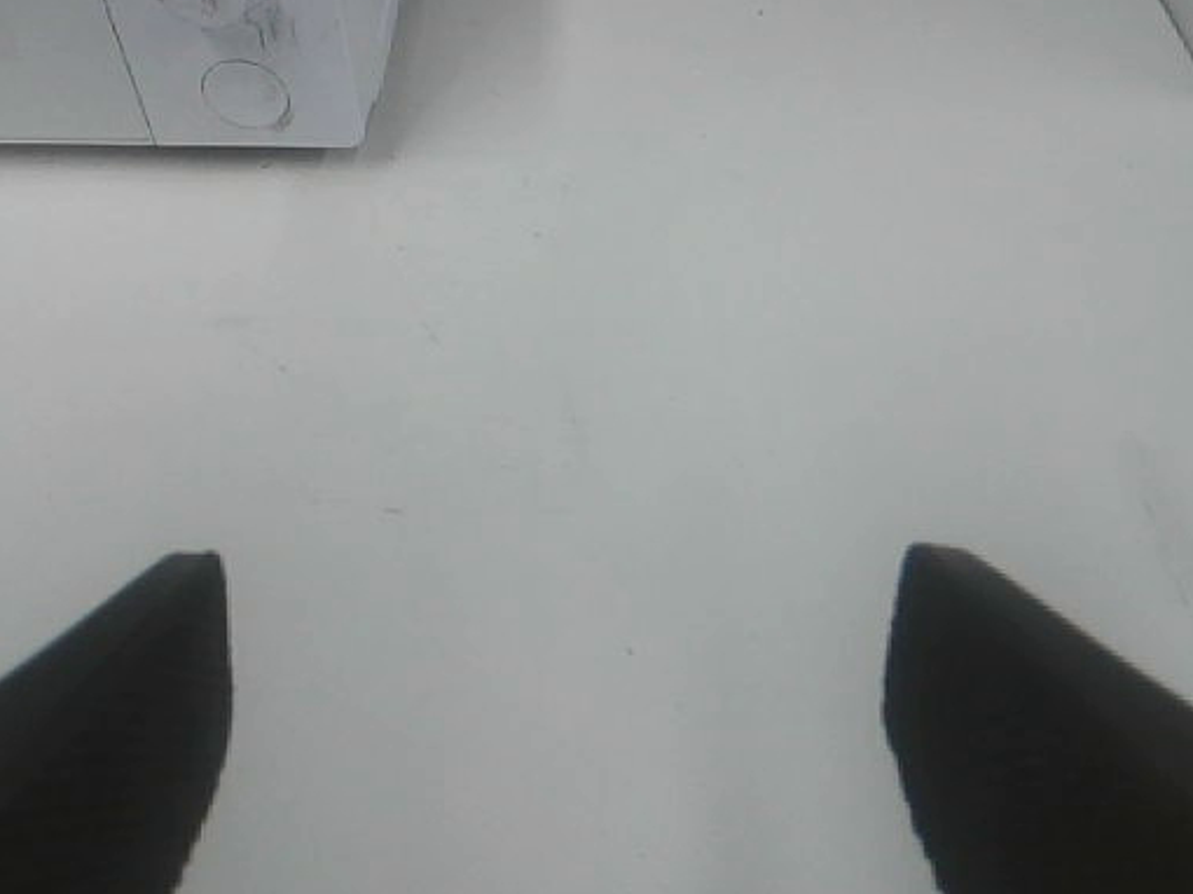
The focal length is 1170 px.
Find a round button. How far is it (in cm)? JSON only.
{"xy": [246, 94], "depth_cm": 49.7}
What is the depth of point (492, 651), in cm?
37.9
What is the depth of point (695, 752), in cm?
35.6
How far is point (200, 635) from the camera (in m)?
0.110
